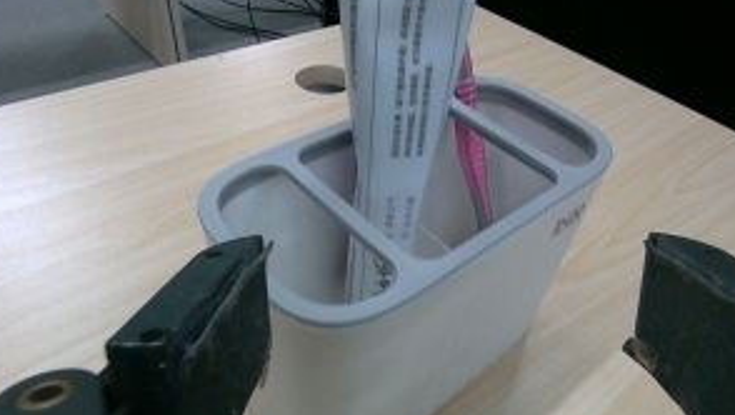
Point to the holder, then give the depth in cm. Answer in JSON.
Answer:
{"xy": [421, 303], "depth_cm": 15.0}

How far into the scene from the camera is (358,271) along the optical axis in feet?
0.652

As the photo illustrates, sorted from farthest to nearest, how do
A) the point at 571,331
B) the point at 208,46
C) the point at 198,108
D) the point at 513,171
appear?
the point at 208,46 > the point at 198,108 > the point at 571,331 > the point at 513,171

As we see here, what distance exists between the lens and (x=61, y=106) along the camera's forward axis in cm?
40.5

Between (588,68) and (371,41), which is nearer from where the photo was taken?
(371,41)

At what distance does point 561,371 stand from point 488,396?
0.138ft

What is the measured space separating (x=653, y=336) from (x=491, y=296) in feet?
0.326

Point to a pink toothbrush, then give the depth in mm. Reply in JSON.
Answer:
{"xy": [471, 138], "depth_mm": 228}

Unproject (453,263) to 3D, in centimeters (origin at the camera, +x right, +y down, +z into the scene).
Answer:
(2.5, 1.6, 15.3)

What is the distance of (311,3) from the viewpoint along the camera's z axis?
1.990 metres

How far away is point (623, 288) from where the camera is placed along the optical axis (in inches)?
12.02

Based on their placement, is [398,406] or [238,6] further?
[238,6]

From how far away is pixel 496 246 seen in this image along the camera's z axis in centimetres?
16.2

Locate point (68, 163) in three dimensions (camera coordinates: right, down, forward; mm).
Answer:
(-188, -27, 357)

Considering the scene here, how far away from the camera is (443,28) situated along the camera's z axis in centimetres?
15.9

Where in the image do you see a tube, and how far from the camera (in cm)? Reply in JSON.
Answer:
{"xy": [408, 91], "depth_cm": 16.7}

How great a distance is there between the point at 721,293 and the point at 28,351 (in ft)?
0.907

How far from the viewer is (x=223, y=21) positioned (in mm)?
1913

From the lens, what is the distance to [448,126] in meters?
0.225

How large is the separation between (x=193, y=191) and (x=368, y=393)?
0.216m
